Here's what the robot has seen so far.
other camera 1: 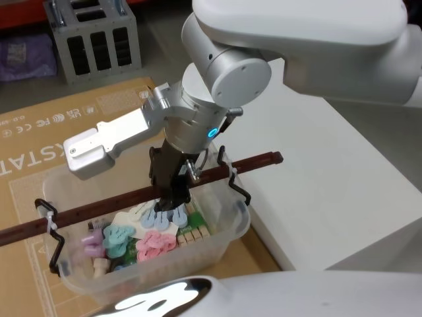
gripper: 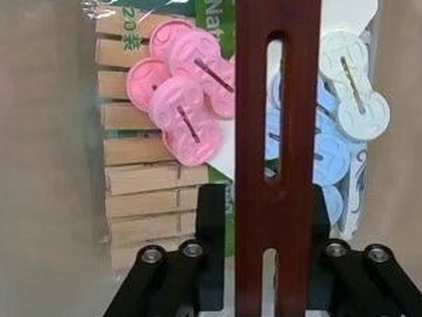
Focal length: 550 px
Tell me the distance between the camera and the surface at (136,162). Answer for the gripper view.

10.6 inches.

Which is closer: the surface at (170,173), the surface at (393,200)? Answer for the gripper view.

The surface at (170,173).

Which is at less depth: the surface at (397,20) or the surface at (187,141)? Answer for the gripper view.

The surface at (187,141).

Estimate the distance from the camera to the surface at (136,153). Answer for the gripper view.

10.6 inches.

